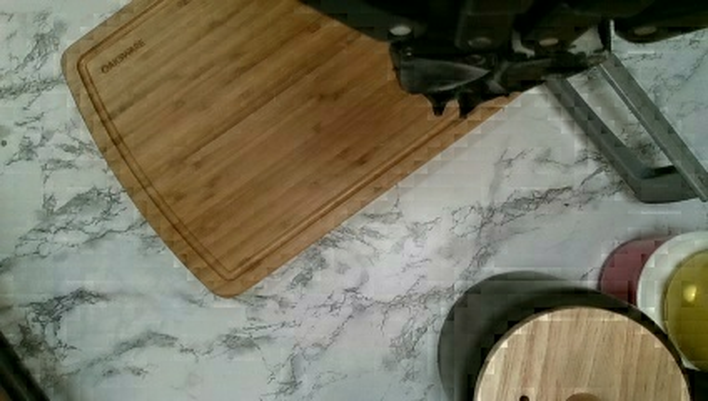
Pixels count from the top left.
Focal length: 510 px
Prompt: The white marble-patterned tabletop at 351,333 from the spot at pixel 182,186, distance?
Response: around 21.5 cm

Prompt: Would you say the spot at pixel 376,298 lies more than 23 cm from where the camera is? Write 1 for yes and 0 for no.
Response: 1

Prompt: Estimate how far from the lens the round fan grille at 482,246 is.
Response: round fan grille not visible

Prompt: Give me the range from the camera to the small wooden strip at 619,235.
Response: no small wooden strip visible

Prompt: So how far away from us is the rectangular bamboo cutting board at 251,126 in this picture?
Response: around 49.4 cm

